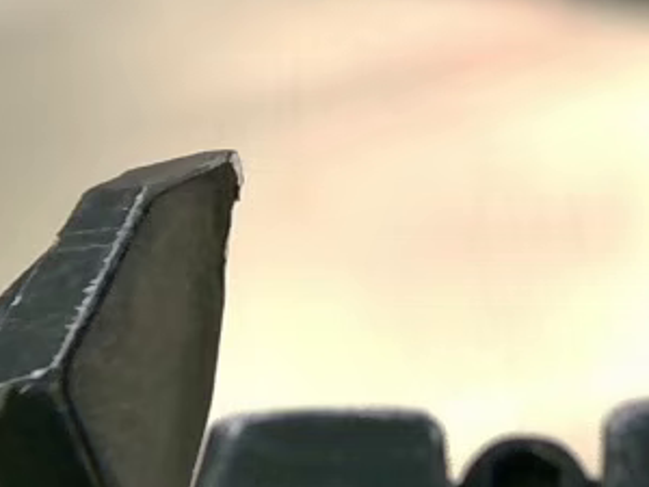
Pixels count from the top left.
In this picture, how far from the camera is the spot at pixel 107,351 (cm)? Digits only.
6.8
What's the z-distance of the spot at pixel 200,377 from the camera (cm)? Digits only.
8.8
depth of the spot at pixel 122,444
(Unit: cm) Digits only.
7.0
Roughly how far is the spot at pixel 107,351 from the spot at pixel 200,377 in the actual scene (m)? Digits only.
0.021
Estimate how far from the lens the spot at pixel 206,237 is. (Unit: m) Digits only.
0.092
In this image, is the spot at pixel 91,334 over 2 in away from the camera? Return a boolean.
true
